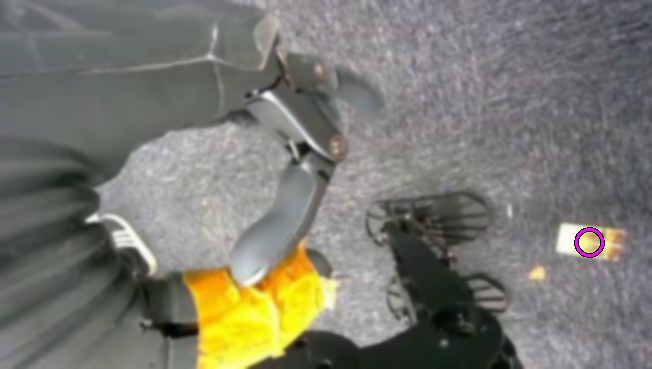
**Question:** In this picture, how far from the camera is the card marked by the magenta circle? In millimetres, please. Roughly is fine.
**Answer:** About 535 mm.

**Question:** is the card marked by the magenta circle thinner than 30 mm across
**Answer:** No.

